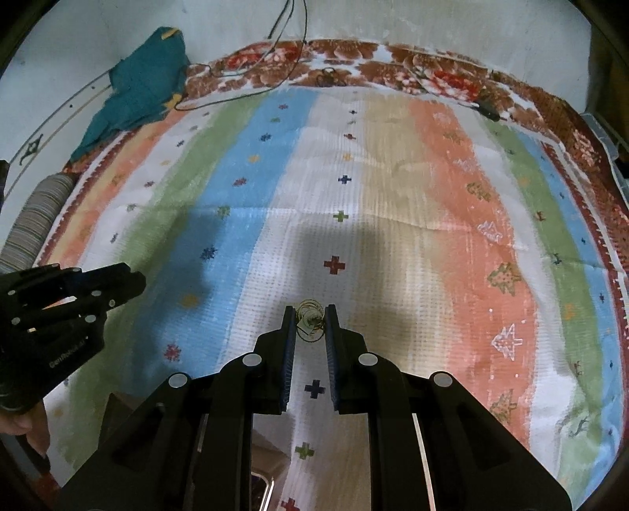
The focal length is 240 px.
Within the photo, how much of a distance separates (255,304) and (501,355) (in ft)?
0.81

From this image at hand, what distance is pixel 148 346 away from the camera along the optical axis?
0.20 meters

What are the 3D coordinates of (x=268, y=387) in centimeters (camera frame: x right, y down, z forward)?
(-1.5, 4.2, 6.9)

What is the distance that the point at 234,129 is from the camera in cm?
39.5

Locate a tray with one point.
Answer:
[263,488]

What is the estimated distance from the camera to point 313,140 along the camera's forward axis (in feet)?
1.14

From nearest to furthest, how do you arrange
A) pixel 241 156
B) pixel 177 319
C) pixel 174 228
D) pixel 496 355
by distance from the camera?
pixel 496 355 → pixel 177 319 → pixel 174 228 → pixel 241 156

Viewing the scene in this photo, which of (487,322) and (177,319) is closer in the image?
(487,322)

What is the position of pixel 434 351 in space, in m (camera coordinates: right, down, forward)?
(0.105, 0.083, 0.181)

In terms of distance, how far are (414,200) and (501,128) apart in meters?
0.42

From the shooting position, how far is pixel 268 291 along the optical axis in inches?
8.82

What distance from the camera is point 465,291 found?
20.5 centimetres

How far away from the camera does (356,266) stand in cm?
22.8

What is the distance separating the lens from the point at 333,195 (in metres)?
0.28

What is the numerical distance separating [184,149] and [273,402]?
46.5 cm

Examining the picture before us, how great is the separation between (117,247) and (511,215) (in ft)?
1.84

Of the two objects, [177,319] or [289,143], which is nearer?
[177,319]

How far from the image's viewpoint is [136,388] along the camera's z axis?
170mm
